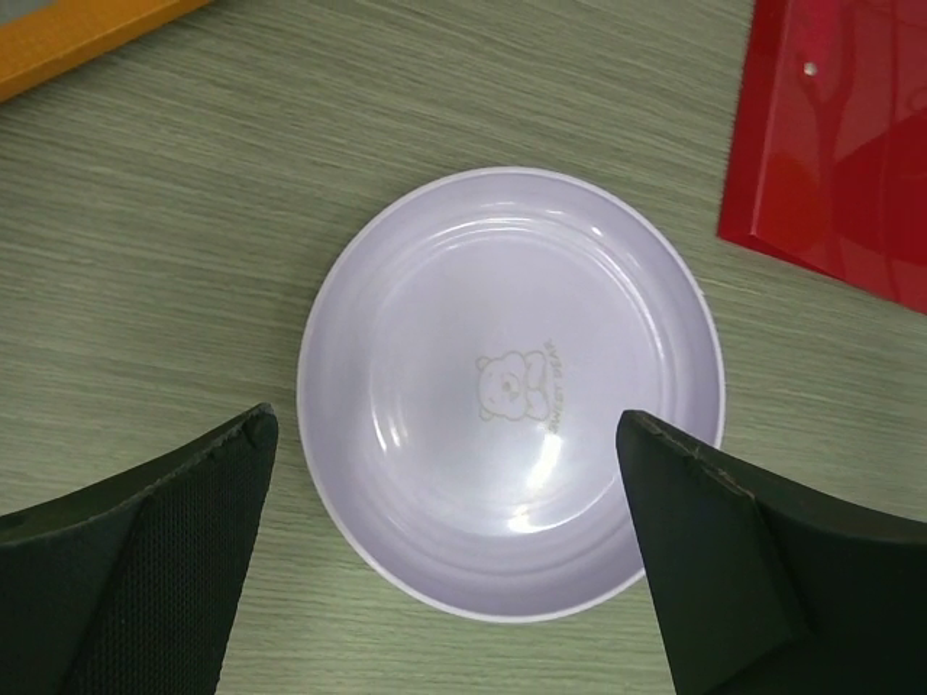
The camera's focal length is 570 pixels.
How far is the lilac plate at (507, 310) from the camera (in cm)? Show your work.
True size: about 19.4 cm
Edge pixels: (393, 583), (617, 199)
Size in the image = sqrt((617 - 393)^2 + (583 - 199)^2) = 445 px
Distance = focal length * true size / size in the image = 570 * 19.4 / 445 = 24.8 cm
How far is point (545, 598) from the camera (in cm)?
24.7
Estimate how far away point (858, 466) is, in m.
0.32
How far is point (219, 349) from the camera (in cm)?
23.9
